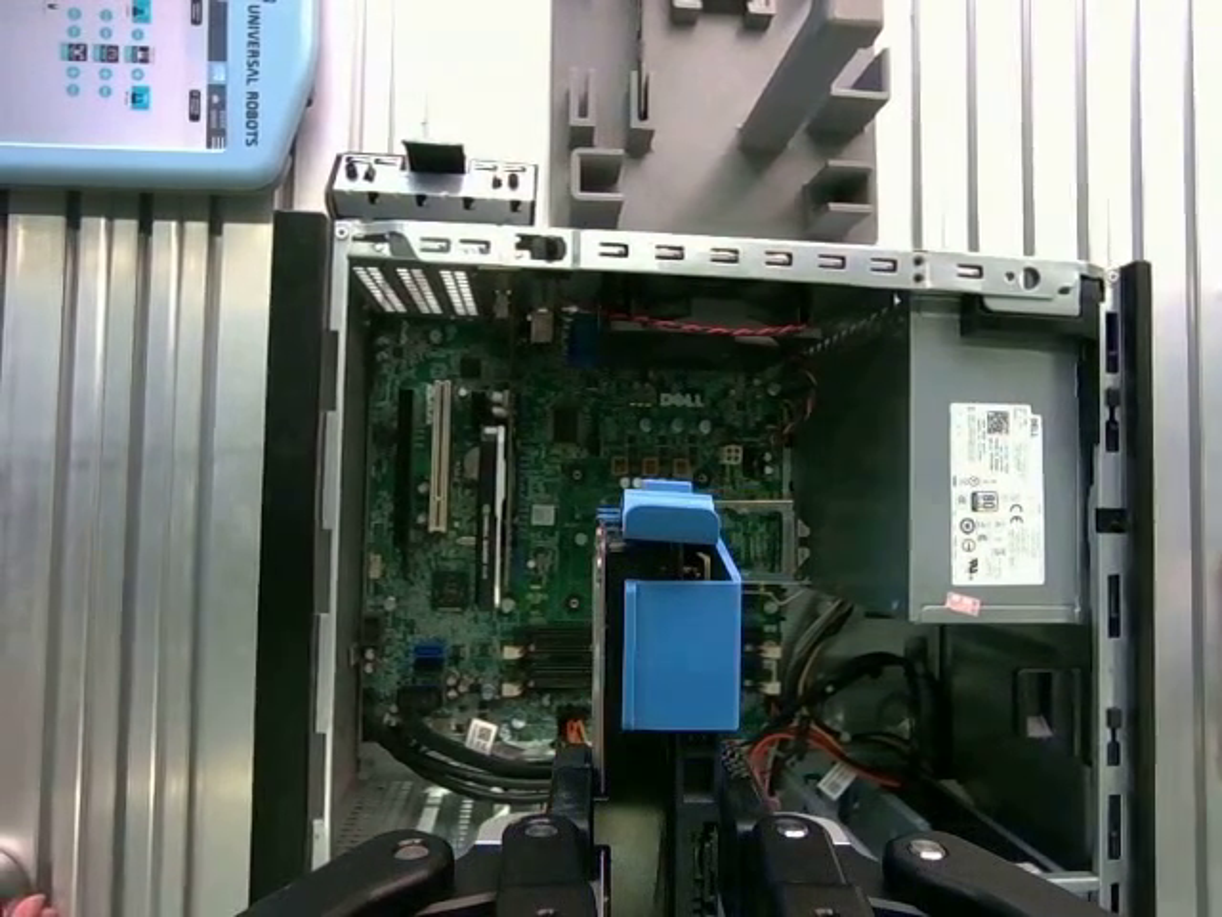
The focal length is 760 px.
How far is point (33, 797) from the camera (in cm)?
42.3
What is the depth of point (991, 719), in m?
0.415
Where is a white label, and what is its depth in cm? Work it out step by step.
Location: (995, 438)
Endpoints: (997, 405), (997, 585)
Apparent size = 585 - 405 = 180 px
Real size ≈ 7.7 cm
Distance = focal length · real size / apparent size = 760 · 7.7 / 180 = 32.5 cm
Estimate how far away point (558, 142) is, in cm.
46.1
